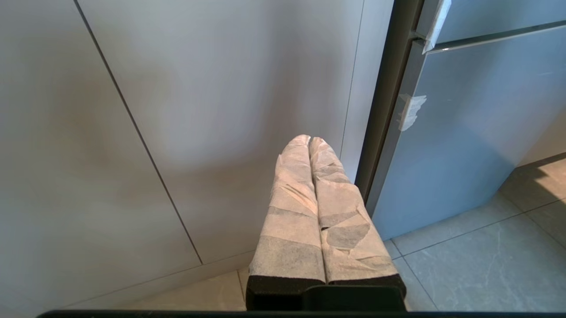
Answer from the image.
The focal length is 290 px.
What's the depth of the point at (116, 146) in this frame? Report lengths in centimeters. 58.5
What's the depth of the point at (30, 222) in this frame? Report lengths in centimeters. 64.8
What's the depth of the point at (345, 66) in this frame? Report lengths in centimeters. 62.7
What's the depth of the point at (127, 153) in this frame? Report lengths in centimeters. 60.5
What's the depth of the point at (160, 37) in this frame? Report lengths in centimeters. 47.1
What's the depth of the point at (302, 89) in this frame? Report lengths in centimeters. 63.3
